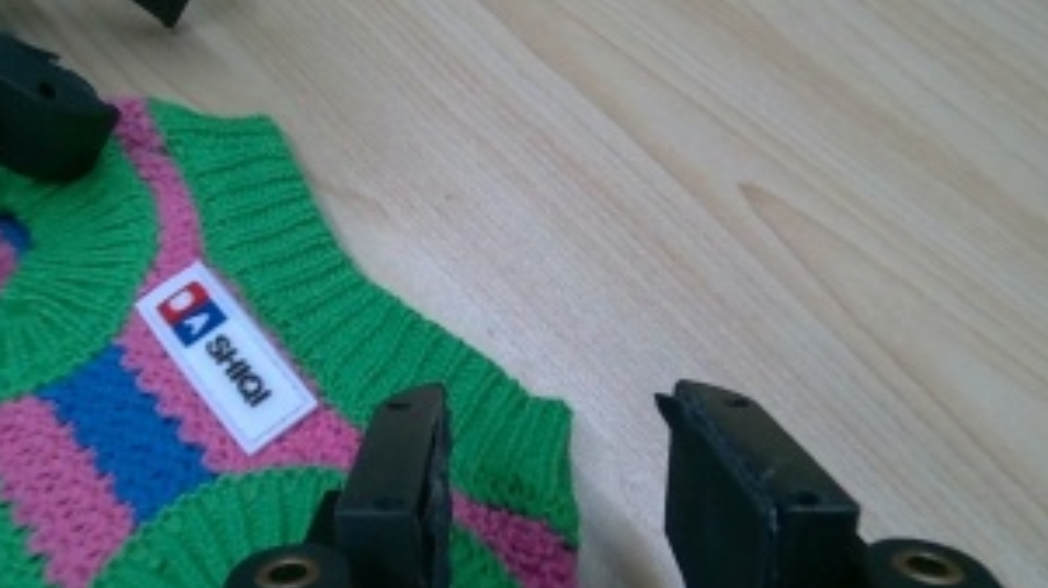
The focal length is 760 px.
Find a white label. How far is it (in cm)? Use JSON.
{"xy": [238, 374], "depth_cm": 13.1}
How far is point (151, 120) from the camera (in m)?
0.16
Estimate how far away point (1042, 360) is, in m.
0.14
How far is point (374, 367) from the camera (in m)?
0.12
